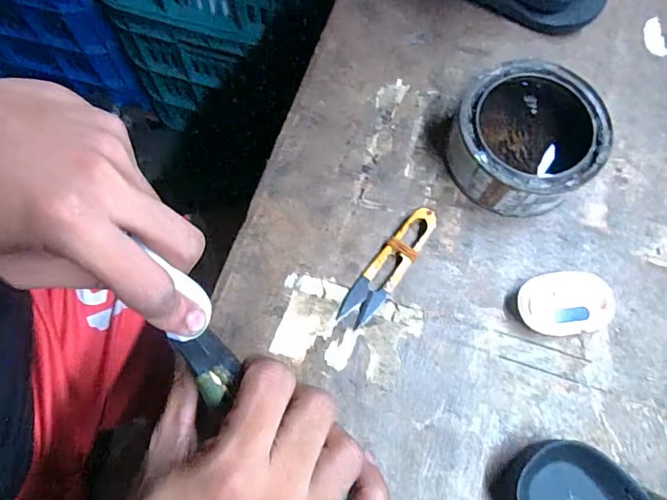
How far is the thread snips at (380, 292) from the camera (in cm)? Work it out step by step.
Endpoints: (427, 208), (340, 322)
Actual span ≈ 10.2 cm
Apparent span = √((427 − 340)² + (322 − 208)²) = 143 px
Focal length ≈ 460 px
Depth = focal length × actual span ÷ apparent span = 460 × 10.2 ÷ 143 = 32.8 cm
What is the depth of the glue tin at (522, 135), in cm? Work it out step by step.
Endpoints: (444, 141), (613, 141)
Actual span ≈ 12.4 cm
Apparent span = 613 − 444 = 169 px
Depth = focal length × actual span ÷ apparent span = 460 × 12.4 ÷ 169 = 33.8 cm
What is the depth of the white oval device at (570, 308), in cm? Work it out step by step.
Endpoints: (515, 304), (615, 304)
Actual span ≈ 6.9 cm
Apparent span = 615 − 515 = 100 px
Depth = focal length × actual span ÷ apparent span = 460 × 6.9 ÷ 100 = 31.7 cm
